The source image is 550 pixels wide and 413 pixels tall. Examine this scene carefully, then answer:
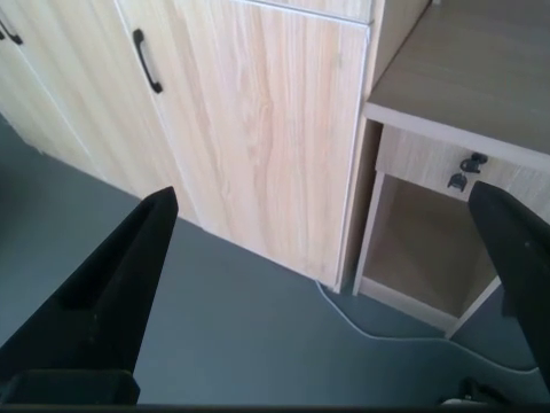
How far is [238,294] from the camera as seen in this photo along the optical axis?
3.717ft

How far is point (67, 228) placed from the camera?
1314 millimetres

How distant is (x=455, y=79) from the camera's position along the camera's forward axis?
567 millimetres

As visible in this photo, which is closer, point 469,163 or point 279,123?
point 469,163

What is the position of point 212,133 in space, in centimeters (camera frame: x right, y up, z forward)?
(-12.5, 14.7, 77.8)

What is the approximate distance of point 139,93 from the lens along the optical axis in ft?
2.65

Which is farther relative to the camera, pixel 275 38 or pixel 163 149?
pixel 163 149

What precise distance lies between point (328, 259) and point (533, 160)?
53.0 cm

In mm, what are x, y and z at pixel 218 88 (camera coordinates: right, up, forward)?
(-99, 206, 676)

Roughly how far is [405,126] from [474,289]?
53.4 centimetres

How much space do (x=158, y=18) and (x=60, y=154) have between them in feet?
2.88

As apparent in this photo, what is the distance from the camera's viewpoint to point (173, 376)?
99.9 cm

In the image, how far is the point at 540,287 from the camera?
9.4 cm

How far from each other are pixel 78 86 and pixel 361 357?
97.8 cm

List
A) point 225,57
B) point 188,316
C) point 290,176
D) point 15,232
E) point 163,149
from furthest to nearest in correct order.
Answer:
point 15,232
point 188,316
point 163,149
point 290,176
point 225,57

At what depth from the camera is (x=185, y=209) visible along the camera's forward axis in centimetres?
110.6

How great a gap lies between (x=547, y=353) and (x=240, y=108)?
64.0 centimetres

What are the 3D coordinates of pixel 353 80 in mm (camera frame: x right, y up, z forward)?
(111, 175, 532)

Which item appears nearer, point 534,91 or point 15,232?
point 534,91

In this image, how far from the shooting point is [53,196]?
1.41m

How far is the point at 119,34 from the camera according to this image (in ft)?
2.31

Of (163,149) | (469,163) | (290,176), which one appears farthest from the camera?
(163,149)

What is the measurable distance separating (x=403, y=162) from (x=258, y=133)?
0.874 ft
